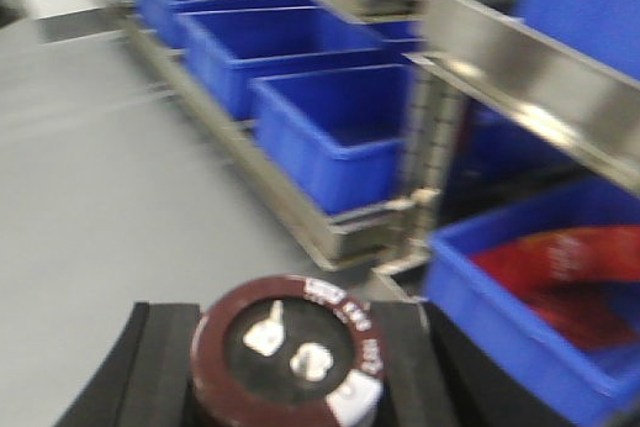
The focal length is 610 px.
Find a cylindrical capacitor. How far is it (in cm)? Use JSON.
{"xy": [287, 348], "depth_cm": 10.3}
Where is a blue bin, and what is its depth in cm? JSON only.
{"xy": [583, 385], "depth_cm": 82.7}
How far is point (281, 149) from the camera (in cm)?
144.3
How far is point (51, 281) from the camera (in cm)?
152.2
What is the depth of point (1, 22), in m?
2.764
